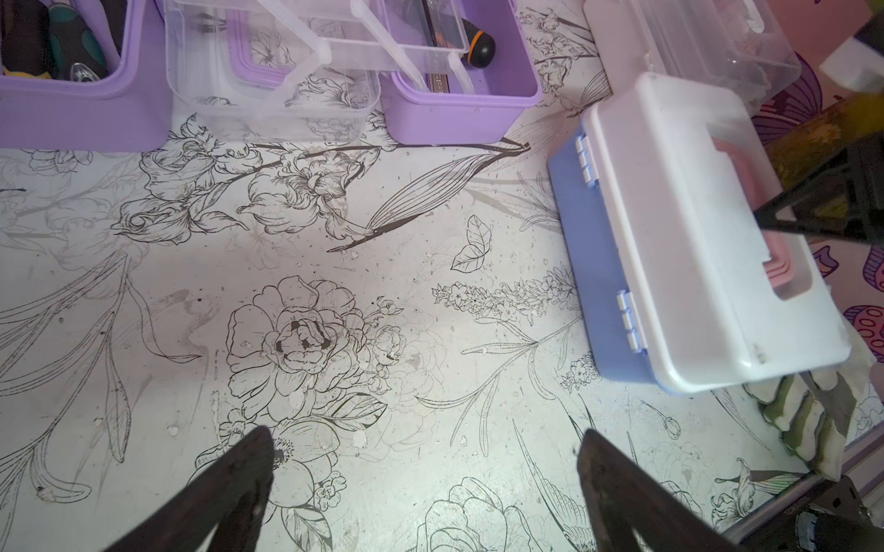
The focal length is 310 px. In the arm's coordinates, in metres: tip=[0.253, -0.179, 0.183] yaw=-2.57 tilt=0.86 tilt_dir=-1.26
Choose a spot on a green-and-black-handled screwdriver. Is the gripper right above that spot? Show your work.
Green-and-black-handled screwdriver: at (78, 54)
Where the gripper would land: (365, 412)
Gap right in the image ≈ -0.247 m
Gap up in the image ≈ 0.250 m
Image right, in the arm's axes = (cos(yaw), sin(yaw)) = (cos(-2.57), sin(-2.57)) = (-0.841, -0.541)
Image up, in the arm's axes = (-sin(yaw), cos(yaw)) = (0.541, -0.841)
Move = gap right × image right + gap up × image up = -0.247 × (-0.841, -0.541) + 0.250 × (0.541, -0.841) = (0.343, -0.077) m
New position = tip + move = (0.253, -0.179) + (0.343, -0.077) = (0.596, -0.256) m
Distance to move = √(0.343² + (-0.077)²) = 0.352 m
Lined up (within 0.02 m)? 0.352 ≥ 0.02, so no
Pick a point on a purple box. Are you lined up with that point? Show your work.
Purple box: at (112, 113)
Where the gripper would land: (365, 412)
Gap right in the image ≈ -0.194 m
Gap up in the image ≈ 0.186 m
Image right, in the arm's axes = (cos(yaw), sin(yaw)) = (cos(-2.57), sin(-2.57)) = (-0.841, -0.541)
Image up, in the arm's axes = (-sin(yaw), cos(yaw)) = (0.541, -0.841)
Move = gap right × image right + gap up × image up = -0.194 × (-0.841, -0.541) + 0.186 × (0.541, -0.841) = (0.264, -0.051) m
New position = tip + move = (0.253, -0.179) + (0.264, -0.051) = (0.517, -0.230) m
Distance to move = √(0.264² + (-0.051)²) = 0.269 m
Lined up (within 0.02 m)? 0.269 ≥ 0.02, so no
